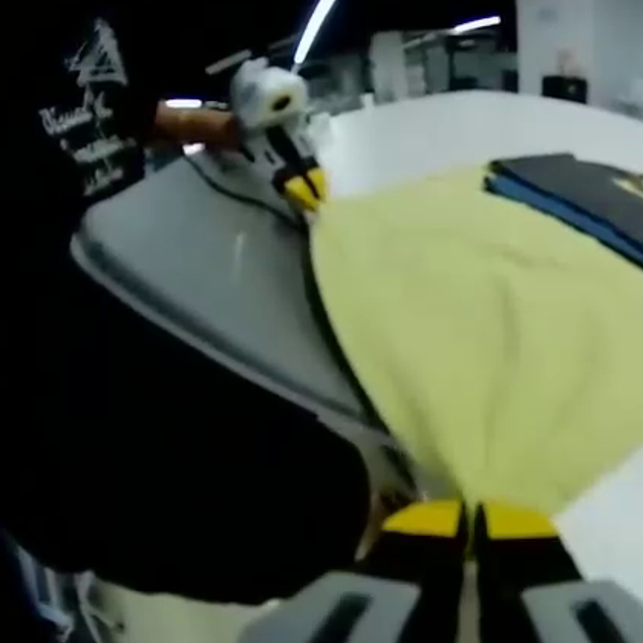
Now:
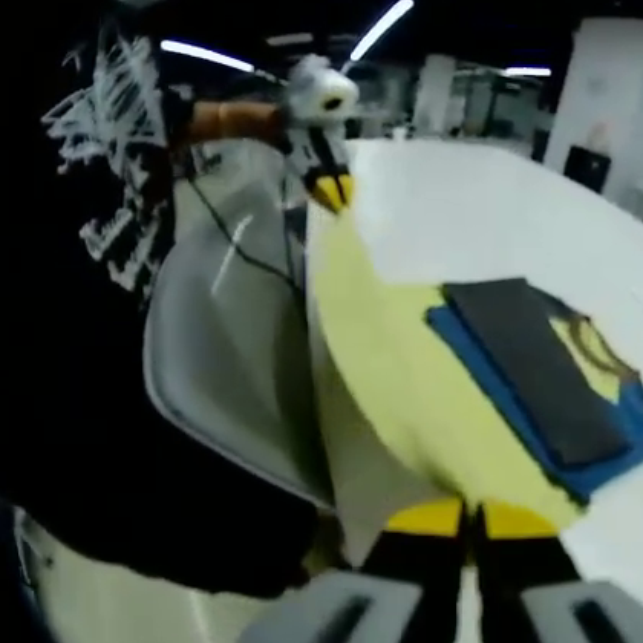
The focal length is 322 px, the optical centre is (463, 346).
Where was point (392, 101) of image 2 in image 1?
[351, 89]
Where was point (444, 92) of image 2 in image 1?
[400, 66]
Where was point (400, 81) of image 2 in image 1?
[353, 69]
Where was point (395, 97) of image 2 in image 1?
[352, 84]
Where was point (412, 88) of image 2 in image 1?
[366, 71]
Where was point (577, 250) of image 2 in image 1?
[593, 134]
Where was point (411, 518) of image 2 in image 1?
on the gripper
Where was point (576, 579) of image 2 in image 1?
on the gripper
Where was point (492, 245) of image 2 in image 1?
[504, 140]
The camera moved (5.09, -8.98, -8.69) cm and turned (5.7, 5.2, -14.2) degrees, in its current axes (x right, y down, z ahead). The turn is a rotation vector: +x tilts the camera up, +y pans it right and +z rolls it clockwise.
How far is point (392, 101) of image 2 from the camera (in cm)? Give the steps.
In image 1: (351, 89)
Lens distortion: too large to triangulate
Estimated depth ≈ 428.0 cm
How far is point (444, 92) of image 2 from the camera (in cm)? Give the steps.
In image 1: (400, 66)
Lens distortion: too large to triangulate
Estimated depth ≈ 432.6 cm
